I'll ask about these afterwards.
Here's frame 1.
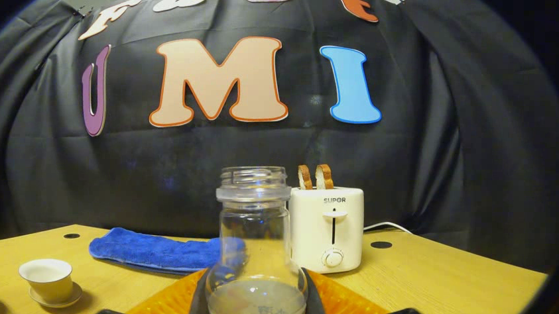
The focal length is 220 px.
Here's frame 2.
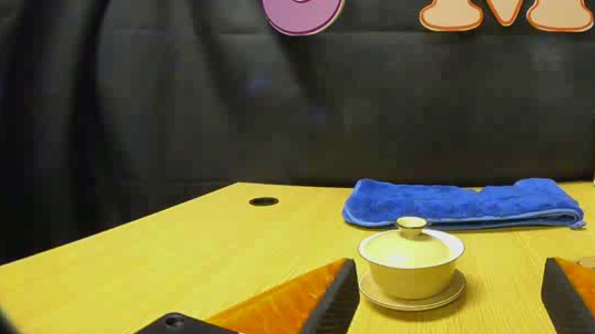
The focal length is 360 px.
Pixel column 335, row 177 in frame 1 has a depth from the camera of 60.6 cm.
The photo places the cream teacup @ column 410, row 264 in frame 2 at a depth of 24.3 cm.
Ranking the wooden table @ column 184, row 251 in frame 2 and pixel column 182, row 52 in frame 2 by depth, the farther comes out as pixel column 182, row 52 in frame 2.
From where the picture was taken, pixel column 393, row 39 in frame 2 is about 58.3 cm away.
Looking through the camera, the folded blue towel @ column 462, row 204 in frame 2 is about 42.3 cm away.
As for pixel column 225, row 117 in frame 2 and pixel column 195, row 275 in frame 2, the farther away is pixel column 225, row 117 in frame 2.
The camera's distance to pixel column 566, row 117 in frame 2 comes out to 50.1 cm.
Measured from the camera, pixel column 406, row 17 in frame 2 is 56.0 cm away.
